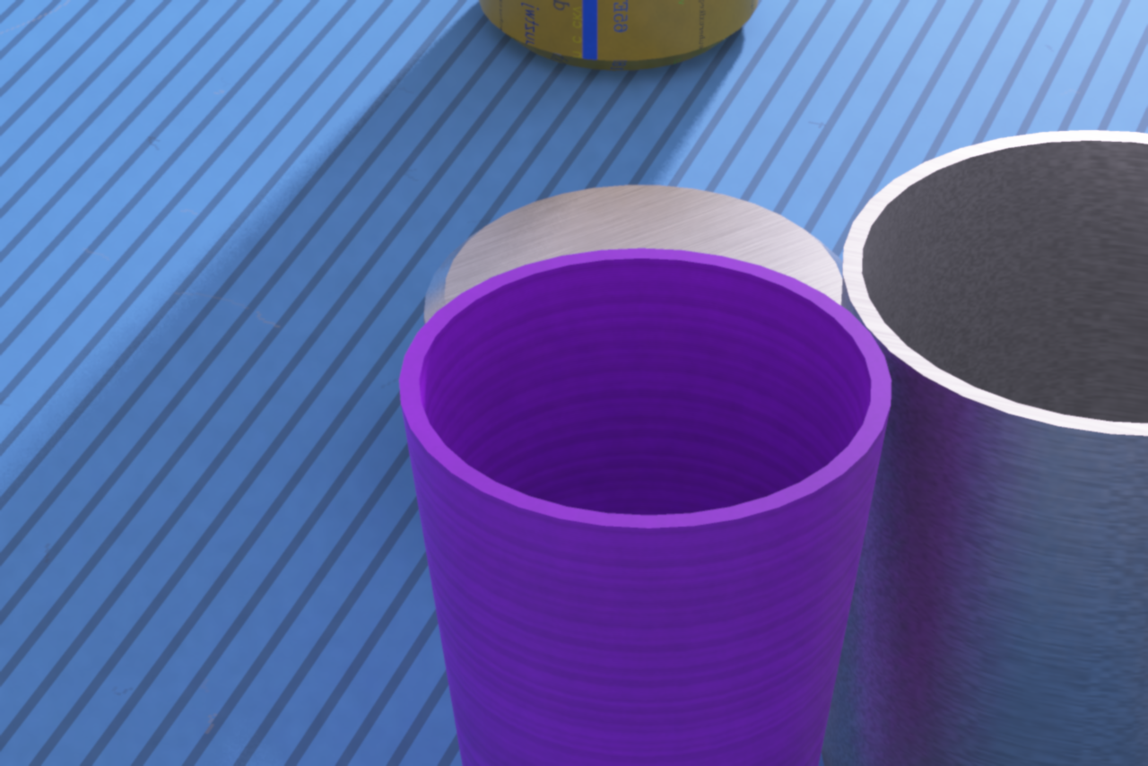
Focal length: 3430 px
Between the surface at (1136, 443) and the surface at (31, 174), the one closer to the camera is the surface at (1136, 443).
The image puts the surface at (493, 90) at a depth of 0.792 meters.
Comparing the surface at (332, 6) with the surface at (527, 541), the object at greater depth is the surface at (332, 6).
From where the picture was taken, the surface at (47, 736) is about 0.604 meters away.
The real-world distance between the surface at (1136, 443) and the surface at (832, 242) is approximately 0.231 meters.
By my estimate, the surface at (832, 242) is 0.738 meters from the camera.
